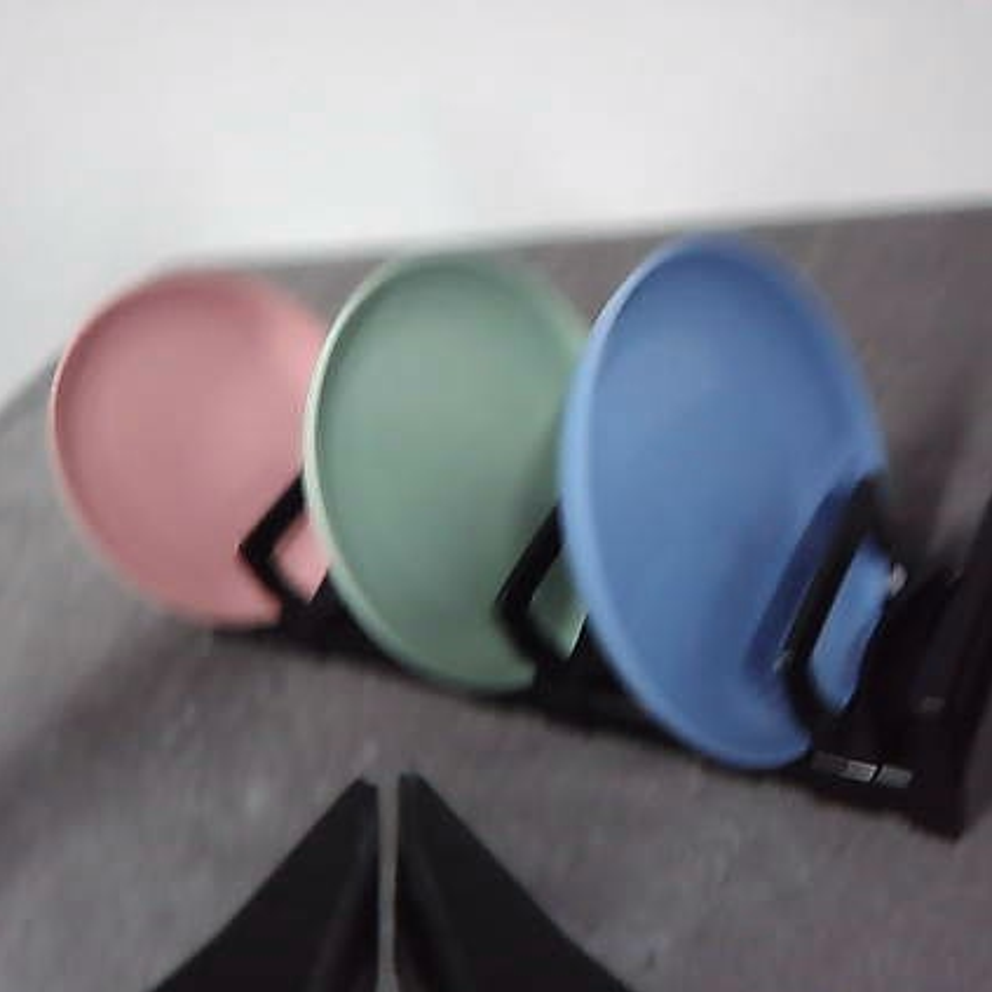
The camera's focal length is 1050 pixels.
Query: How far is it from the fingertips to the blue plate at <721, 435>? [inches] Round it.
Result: 13
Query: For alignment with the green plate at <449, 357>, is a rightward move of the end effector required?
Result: yep
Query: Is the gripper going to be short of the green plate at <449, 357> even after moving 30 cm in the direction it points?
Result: yep
